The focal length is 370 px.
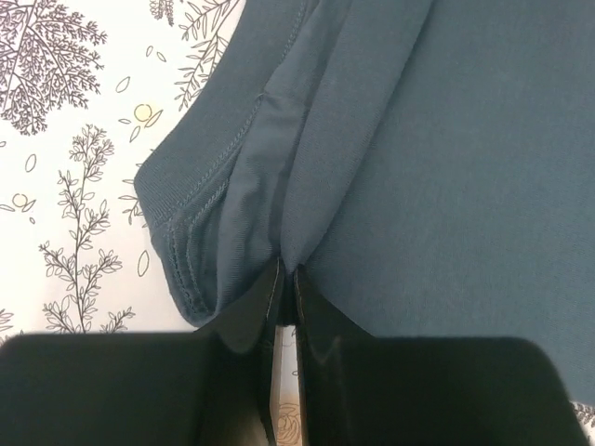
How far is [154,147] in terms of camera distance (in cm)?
15.3

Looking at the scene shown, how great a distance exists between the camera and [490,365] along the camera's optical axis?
0.032m

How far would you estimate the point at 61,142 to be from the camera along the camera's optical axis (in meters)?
0.151

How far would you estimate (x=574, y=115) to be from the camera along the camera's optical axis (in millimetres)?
149

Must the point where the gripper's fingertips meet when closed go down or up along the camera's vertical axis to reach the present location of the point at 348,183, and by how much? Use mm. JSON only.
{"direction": "up", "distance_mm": 35}

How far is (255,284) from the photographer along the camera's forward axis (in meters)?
0.115

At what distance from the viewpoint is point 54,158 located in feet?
0.496

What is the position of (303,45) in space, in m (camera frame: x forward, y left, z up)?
(0.143, -0.005, 0.071)

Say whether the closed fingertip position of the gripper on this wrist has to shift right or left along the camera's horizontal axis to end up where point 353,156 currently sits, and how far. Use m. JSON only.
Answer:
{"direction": "right", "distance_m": 0.026}

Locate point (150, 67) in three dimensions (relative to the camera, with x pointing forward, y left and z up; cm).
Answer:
(15.0, 5.8, 6.6)

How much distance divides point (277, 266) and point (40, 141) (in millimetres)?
113

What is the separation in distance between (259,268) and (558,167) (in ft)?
0.431

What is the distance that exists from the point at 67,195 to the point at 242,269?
81 mm

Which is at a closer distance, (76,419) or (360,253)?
(76,419)

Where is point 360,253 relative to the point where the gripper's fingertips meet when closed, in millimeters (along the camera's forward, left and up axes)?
(2, -30, 7)

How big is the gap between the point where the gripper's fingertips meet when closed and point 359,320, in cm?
3.8

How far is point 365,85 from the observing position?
142 mm

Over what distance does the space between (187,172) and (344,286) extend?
0.081 meters

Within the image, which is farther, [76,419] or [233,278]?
[233,278]

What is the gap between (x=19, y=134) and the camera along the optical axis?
15.0cm

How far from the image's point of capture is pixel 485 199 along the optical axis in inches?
5.96

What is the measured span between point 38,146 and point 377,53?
144 millimetres

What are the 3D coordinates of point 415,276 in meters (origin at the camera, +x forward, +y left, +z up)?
(0.153, -0.053, -0.021)

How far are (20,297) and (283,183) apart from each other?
0.123m
